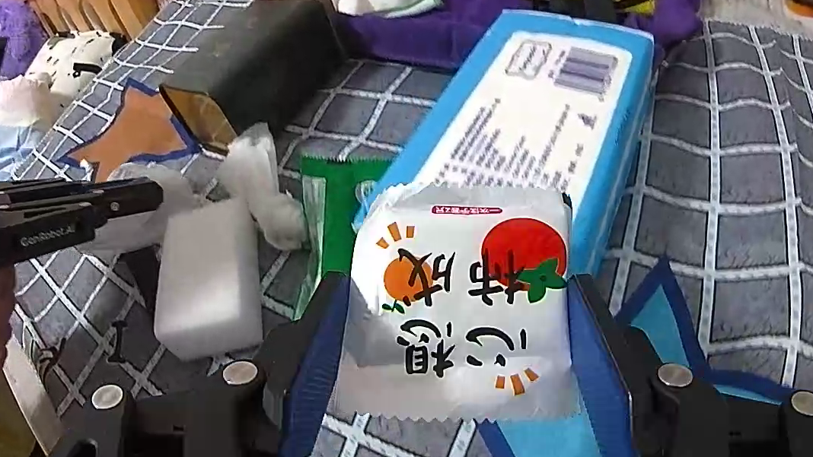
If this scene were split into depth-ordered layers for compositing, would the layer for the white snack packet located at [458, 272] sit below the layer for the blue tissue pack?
no
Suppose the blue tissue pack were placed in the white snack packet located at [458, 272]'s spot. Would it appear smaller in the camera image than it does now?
no
